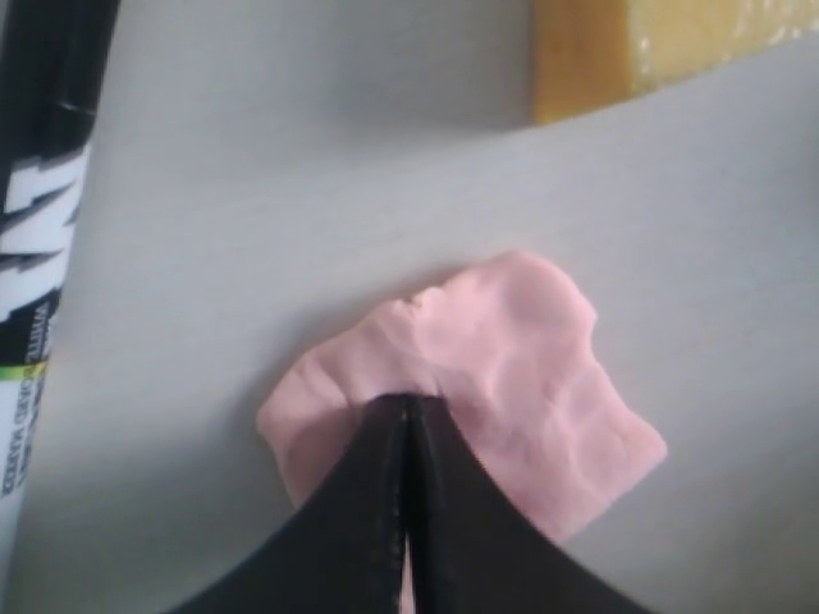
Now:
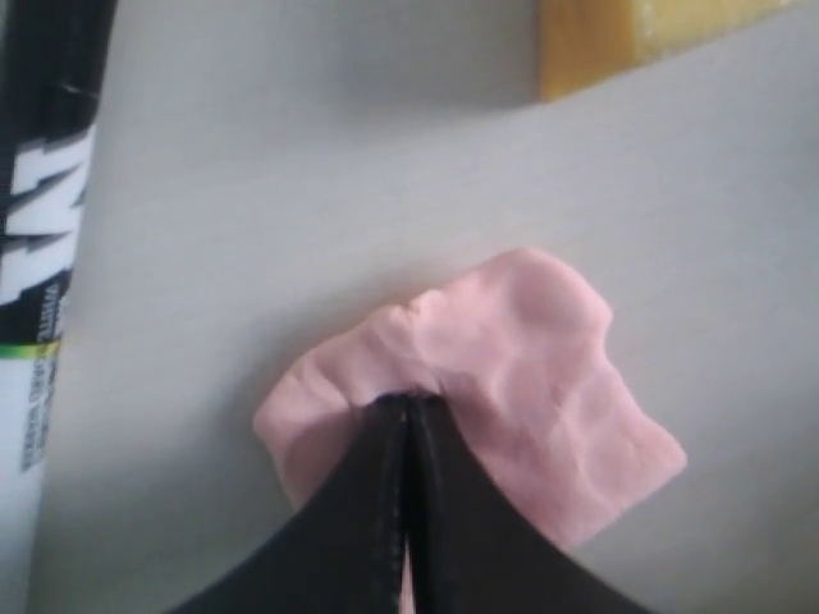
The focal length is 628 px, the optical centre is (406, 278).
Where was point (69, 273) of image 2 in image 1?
[59, 291]
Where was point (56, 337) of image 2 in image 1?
[45, 356]
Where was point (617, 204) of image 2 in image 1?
[607, 226]
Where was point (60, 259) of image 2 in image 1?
[51, 277]
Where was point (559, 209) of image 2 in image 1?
[551, 231]
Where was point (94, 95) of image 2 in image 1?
[90, 112]
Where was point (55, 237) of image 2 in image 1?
[47, 256]
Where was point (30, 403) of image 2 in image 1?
[15, 425]
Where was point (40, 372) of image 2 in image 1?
[26, 394]
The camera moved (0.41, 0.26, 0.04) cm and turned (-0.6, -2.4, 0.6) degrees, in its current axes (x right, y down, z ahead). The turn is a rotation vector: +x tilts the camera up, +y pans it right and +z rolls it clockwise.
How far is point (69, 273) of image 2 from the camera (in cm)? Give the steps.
Same point in image 1: (59, 291)
Lens distortion: small
With the camera's turn undone = (59, 291) rotated by (0.6, 2.4, -0.6) degrees = (93, 288)
Disparity in x = 93 - 69 = 24 px
Pixels from centre = 93 - 406 = -313 px
Depth = (focal length · move right - pixels from centre · move ahead) / disparity = (628 · 0.41 - (-313) · 0.04) / 24 = (257.48 - (-12.52)) / 24 = 270 / 24 = 11.2 cm
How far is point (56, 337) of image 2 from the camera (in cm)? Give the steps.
Same point in image 1: (45, 356)
Lens distortion: small
With the camera's turn undone = (45, 356) rotated by (0.6, 2.4, -0.6) degrees = (80, 351)
Disparity in x = 80 - 56 = 24 px
Pixels from centre = 80 - 406 = -326 px
Depth = (focal length · move right - pixels from centre · move ahead) / disparity = (628 · 0.41 - (-326) · 0.04) / 24 = (257.48 - (-13.04)) / 24 = 270.52 / 24 = 11.3 cm
